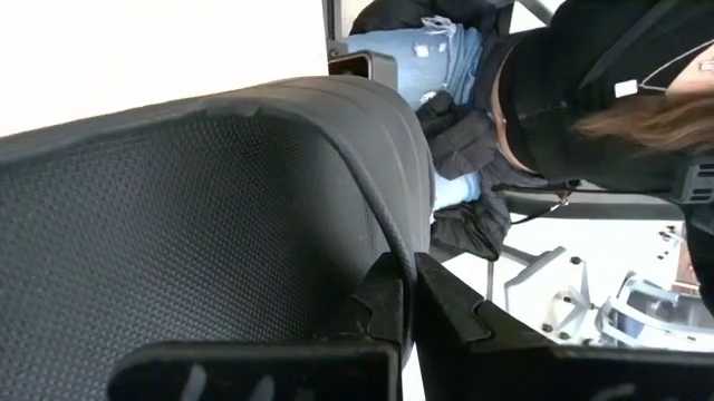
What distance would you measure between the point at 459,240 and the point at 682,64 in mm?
459

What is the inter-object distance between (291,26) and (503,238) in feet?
2.449

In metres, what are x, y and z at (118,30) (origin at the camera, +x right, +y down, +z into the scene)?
(-0.096, -0.069, 0.142)

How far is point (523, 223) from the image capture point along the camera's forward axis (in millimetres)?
973

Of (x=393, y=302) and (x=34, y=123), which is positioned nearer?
(x=393, y=302)

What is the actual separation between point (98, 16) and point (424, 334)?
0.537ft

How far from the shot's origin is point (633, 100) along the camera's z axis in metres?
0.508

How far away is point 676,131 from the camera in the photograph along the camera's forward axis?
475 millimetres

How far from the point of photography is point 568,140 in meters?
0.588

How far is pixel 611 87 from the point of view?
52.1 cm

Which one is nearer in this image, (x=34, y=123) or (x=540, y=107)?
(x=34, y=123)

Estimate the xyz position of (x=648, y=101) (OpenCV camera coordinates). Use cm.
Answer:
(40.0, -14.2, 49.7)

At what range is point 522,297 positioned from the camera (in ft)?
2.450

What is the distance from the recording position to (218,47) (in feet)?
0.550

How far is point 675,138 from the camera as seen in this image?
47.7 cm

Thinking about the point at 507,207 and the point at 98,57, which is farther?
the point at 507,207

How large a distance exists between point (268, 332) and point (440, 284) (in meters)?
0.069

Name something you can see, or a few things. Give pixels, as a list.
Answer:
- textured black sandal (201, 223)
